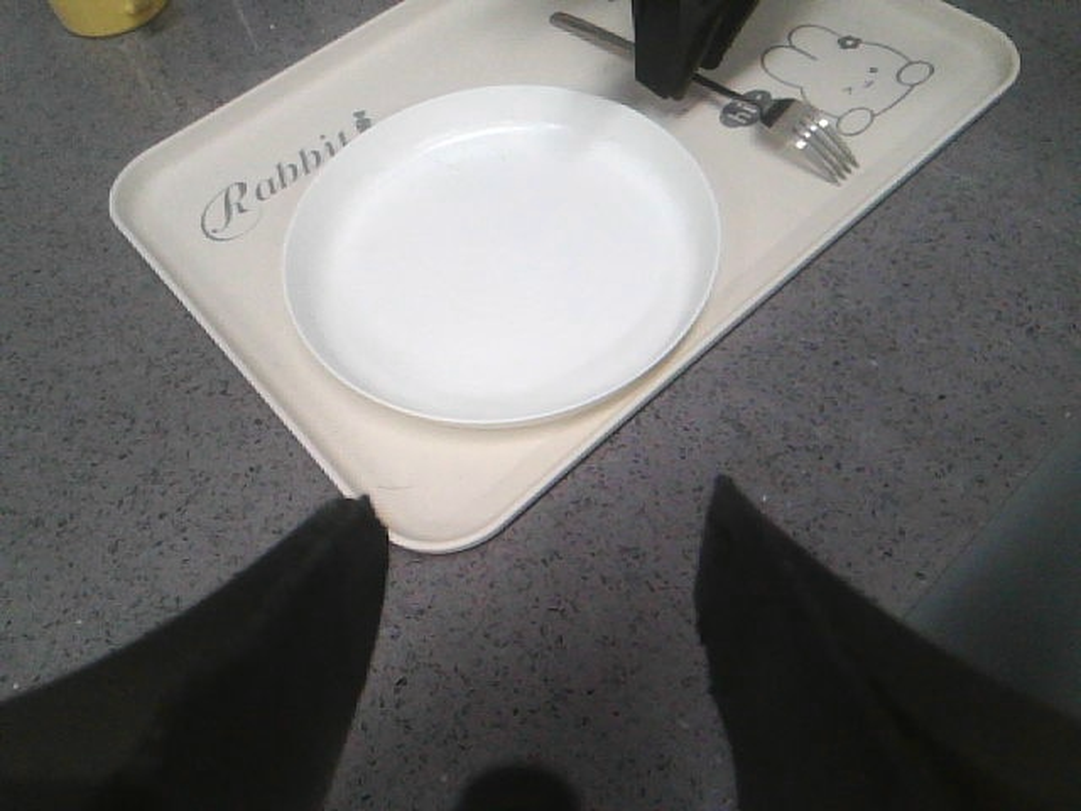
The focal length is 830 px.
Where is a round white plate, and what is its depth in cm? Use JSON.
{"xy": [504, 252], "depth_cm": 36.5}
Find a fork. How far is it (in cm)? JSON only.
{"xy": [794, 122], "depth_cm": 38.2}
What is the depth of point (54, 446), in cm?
33.5
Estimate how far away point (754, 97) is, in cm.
40.9
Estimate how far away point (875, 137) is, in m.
0.387
